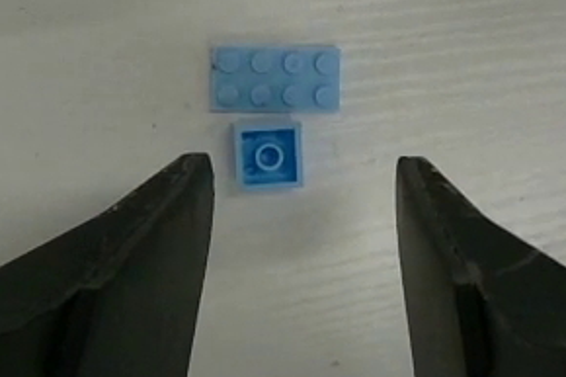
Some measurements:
Figure out the length of the light-blue lego at column 254, row 79.
around 3.1 centimeters
Next, the distance between the small blue lego at column 268, row 147 and the light-blue lego at column 254, row 79.
around 1.7 centimeters
Teleop here, how wide is the small blue lego at column 268, row 147 so I can set the jaws?
around 1.6 centimeters
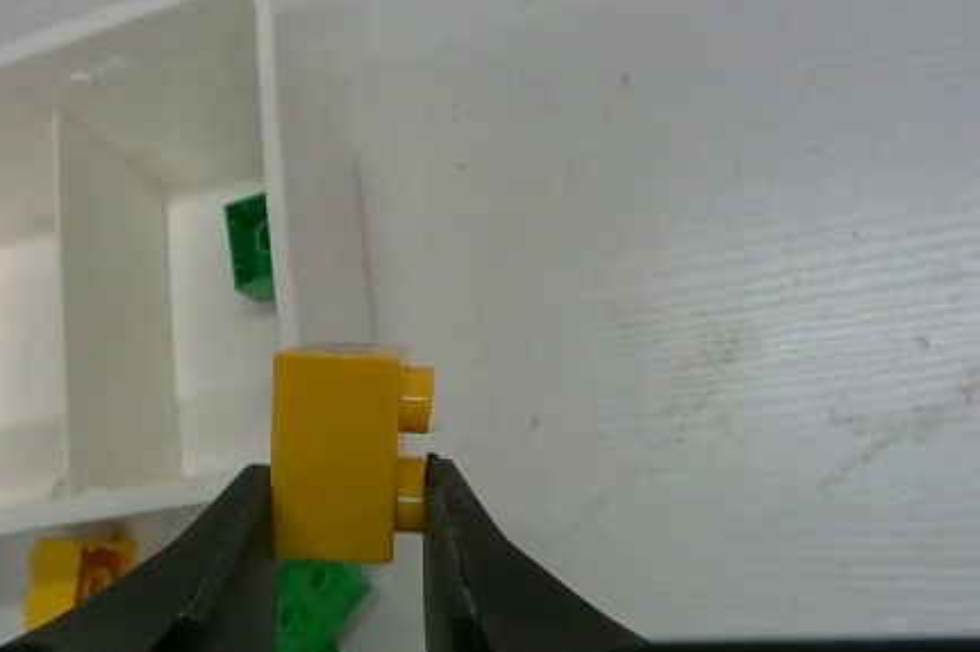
Figure out the length of the yellow brick at column 346, row 489.
around 3.3 centimeters
Teleop here, how wide is the yellow brick at column 346, row 489 so I can set the jaws?
around 2.0 centimeters
